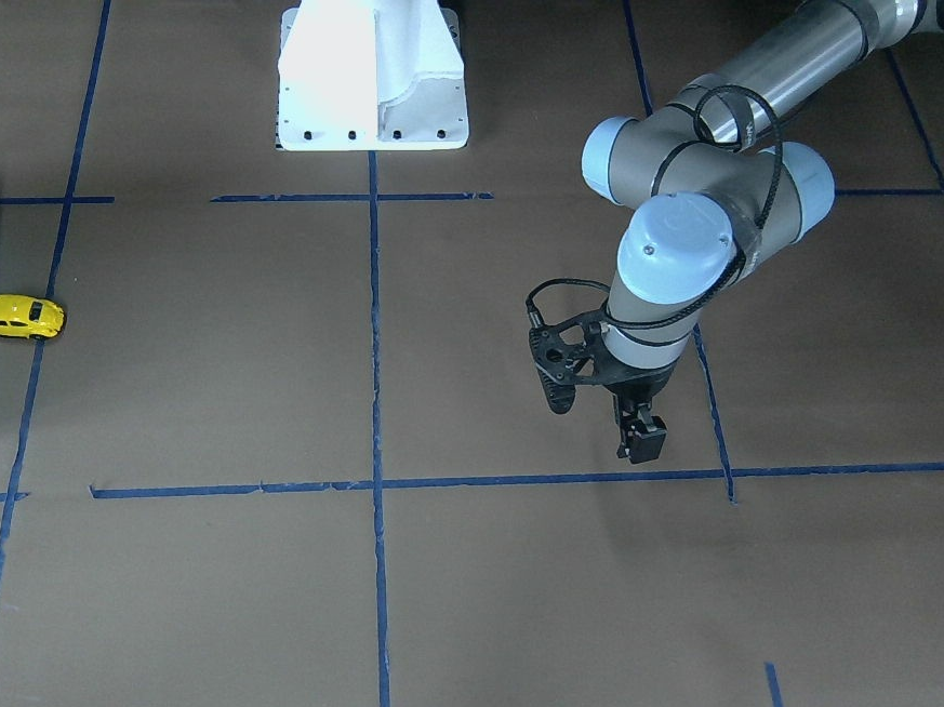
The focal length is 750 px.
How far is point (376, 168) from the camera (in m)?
1.018
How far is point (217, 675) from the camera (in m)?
0.749
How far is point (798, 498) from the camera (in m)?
0.850
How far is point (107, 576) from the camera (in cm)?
78.1
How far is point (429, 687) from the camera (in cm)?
74.9
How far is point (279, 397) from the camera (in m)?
0.877
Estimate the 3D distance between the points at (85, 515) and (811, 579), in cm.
79.0
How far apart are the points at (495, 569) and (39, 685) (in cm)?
47.0
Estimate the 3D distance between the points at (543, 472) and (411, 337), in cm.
22.8
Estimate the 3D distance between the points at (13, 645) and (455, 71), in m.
0.904
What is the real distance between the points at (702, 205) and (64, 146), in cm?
85.7
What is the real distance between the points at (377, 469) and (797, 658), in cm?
48.5
